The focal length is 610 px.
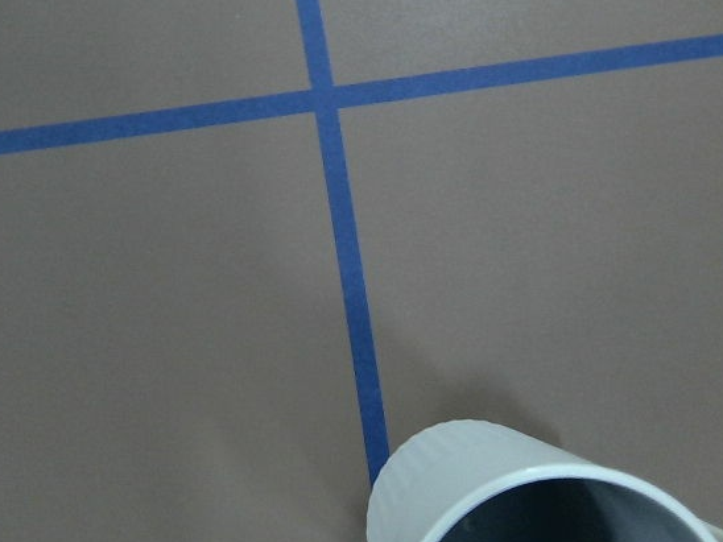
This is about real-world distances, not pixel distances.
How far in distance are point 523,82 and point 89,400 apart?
22.9cm

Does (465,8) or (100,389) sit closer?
(100,389)

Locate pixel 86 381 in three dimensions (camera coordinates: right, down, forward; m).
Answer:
(-0.114, 0.046, 0.248)

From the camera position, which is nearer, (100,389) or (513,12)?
(100,389)

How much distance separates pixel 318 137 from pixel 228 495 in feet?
0.508

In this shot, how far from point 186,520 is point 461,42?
234 millimetres

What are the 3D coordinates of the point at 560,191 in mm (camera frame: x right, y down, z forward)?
(86, -34, 268)

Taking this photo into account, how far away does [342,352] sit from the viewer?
0.256m

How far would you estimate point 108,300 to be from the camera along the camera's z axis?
252 mm

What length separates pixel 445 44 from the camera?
0.886ft

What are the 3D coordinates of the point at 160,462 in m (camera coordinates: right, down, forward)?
(-0.083, 0.079, 0.248)

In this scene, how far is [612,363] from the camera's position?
264 millimetres

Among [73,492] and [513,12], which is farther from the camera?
[513,12]

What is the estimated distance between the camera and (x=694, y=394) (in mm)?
265

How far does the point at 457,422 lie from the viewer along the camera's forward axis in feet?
0.834

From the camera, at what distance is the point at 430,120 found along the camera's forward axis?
0.876 ft

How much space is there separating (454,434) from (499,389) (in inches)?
1.34

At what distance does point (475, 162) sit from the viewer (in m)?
0.267

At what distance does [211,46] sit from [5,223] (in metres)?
0.115

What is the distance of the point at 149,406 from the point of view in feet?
0.818

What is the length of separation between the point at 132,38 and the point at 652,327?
0.256 metres
